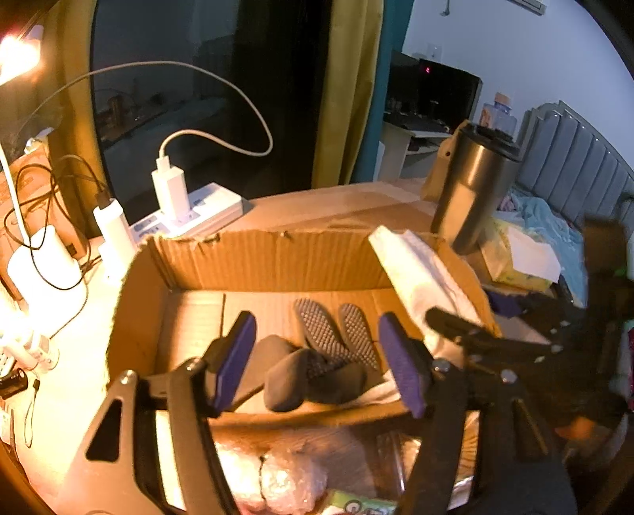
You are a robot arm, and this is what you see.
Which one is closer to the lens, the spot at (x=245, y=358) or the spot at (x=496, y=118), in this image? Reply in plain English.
Between the spot at (x=245, y=358) and the spot at (x=496, y=118), the one more in the foreground is the spot at (x=245, y=358).
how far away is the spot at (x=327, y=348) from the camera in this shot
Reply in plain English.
The spot at (x=327, y=348) sits 16.8 cm from the camera.
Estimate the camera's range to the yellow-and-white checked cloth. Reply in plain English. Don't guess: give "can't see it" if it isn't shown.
can't see it
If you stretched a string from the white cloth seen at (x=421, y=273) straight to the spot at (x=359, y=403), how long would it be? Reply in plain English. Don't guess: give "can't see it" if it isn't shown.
Measured point to point, the white cloth seen at (x=421, y=273) and the spot at (x=359, y=403) are 10.5 cm apart.
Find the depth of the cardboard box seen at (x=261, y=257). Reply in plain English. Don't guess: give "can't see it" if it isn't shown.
Looking through the camera, the cardboard box seen at (x=261, y=257) is about 19.0 cm away.
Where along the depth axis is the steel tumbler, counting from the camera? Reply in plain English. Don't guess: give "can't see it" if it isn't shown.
The steel tumbler has a depth from the camera of 23.0 cm.
